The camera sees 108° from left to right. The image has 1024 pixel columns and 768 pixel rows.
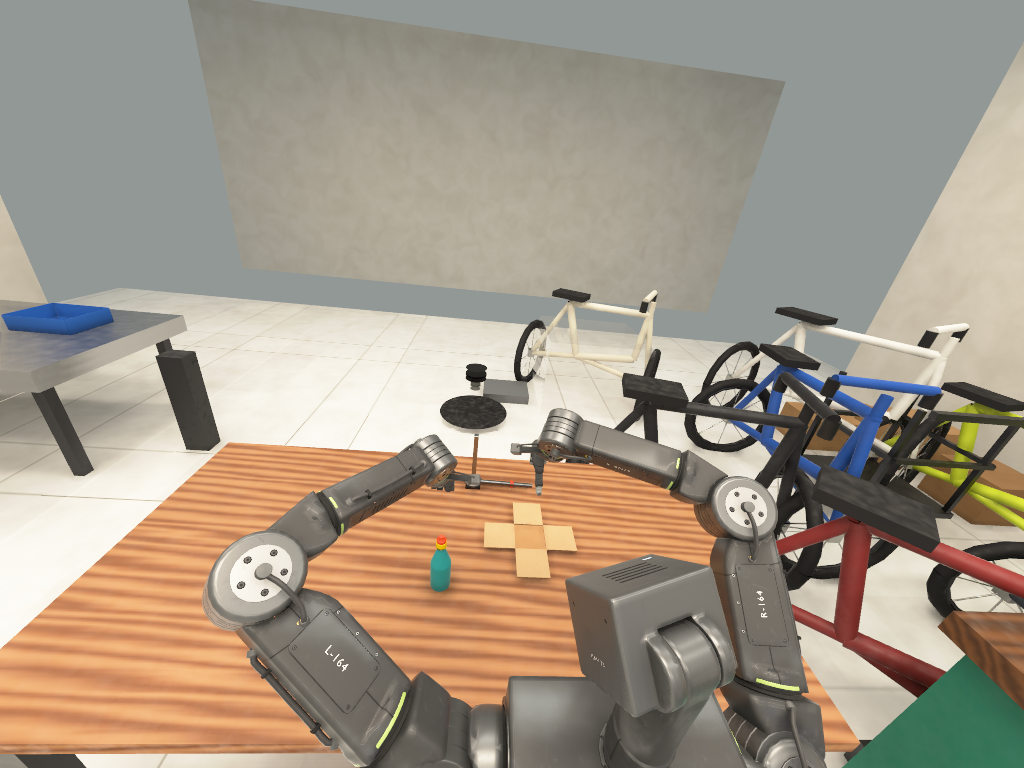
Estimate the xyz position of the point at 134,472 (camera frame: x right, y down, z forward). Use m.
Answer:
(-2.382, 0.558, 2.353)

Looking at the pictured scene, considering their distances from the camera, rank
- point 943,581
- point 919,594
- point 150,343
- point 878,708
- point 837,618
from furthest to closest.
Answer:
point 150,343 → point 919,594 → point 943,581 → point 878,708 → point 837,618

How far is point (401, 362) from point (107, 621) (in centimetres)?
349.7

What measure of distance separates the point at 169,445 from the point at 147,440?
18.0cm

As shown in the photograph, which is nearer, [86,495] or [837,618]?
[837,618]

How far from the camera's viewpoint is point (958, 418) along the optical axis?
2063mm

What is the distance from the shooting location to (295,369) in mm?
3844

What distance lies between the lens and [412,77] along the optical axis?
20.962 ft

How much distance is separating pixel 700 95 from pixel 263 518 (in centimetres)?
884.9

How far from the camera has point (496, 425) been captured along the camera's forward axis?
3287 millimetres

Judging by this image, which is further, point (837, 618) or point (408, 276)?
point (408, 276)

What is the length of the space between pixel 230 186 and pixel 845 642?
979.3 centimetres

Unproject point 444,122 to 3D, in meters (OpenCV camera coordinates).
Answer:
(-1.210, -4.689, 6.687)

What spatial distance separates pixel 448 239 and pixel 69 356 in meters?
6.237

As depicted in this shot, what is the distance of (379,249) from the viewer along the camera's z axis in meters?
7.583

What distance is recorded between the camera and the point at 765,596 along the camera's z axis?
51.7 cm

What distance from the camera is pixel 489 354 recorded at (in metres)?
4.781

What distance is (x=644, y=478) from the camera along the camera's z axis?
0.625m

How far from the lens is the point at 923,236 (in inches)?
156.05

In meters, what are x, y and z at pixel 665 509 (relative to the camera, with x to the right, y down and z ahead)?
(0.589, 0.481, 1.431)

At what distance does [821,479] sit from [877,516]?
0.174 metres

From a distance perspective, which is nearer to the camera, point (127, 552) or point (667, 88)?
point (127, 552)

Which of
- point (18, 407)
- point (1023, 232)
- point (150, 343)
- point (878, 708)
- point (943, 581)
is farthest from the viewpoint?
point (1023, 232)
